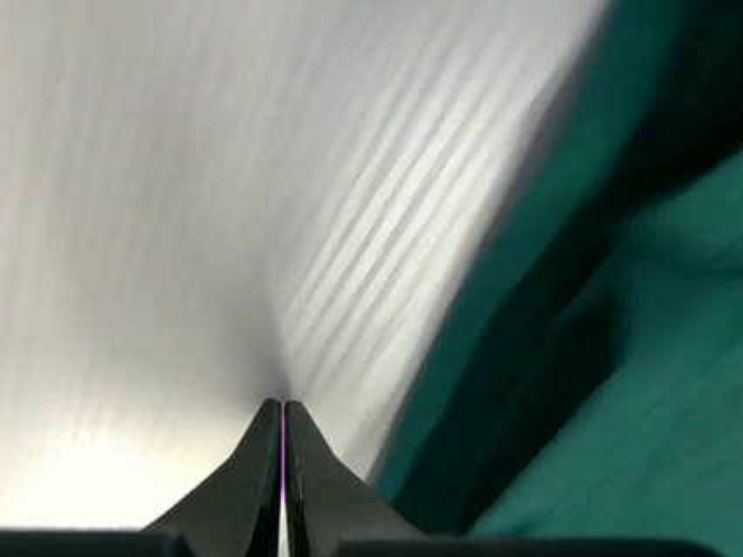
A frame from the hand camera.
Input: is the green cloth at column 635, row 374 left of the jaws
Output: no
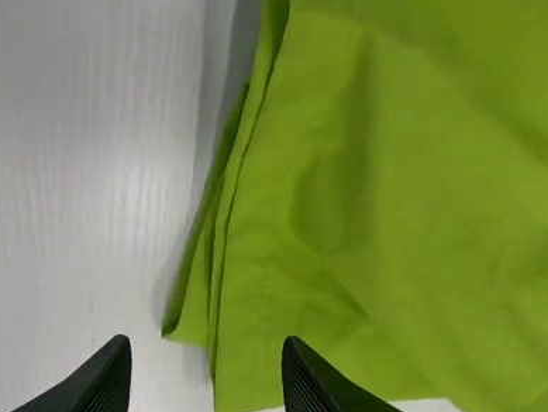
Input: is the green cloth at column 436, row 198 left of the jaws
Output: no
